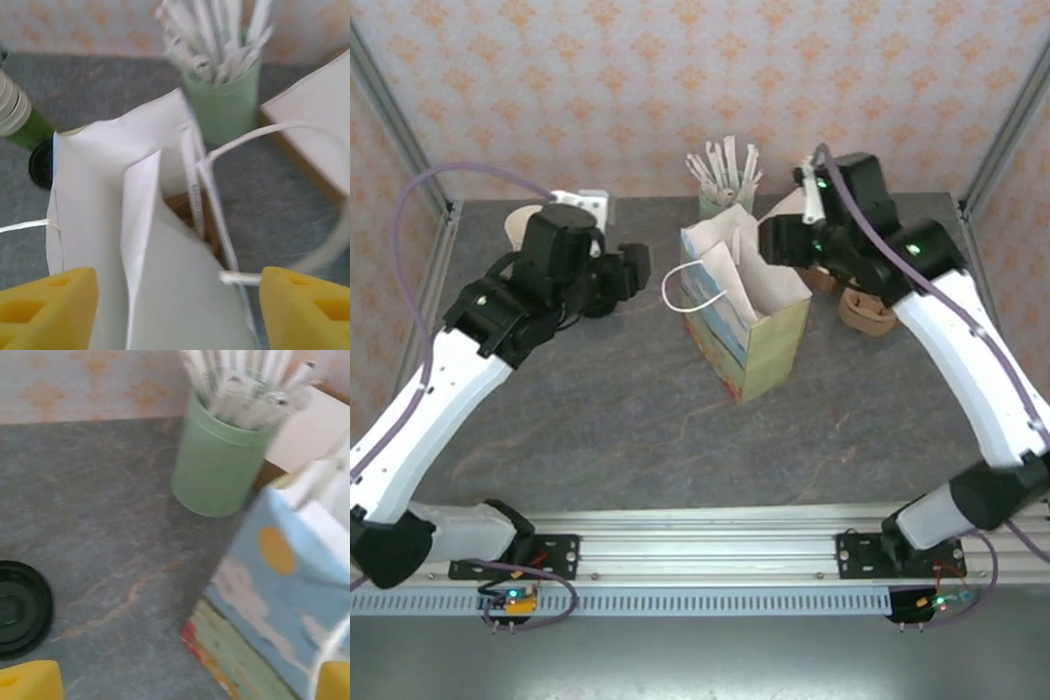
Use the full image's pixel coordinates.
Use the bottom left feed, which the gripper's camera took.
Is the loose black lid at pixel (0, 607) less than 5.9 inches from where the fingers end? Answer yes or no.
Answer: no
